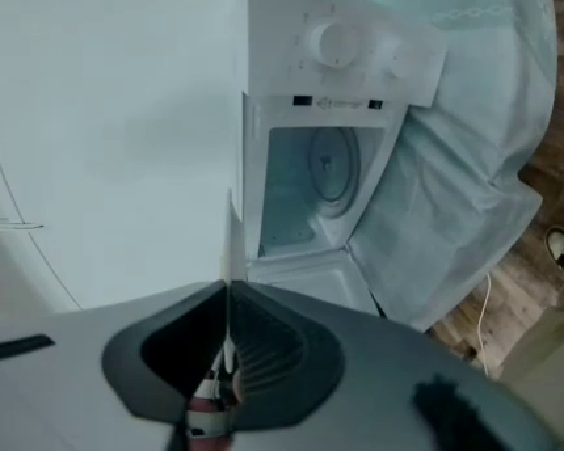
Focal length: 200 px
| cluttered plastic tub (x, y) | not in frame |
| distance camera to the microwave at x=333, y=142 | 15 in |
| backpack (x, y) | not in frame |
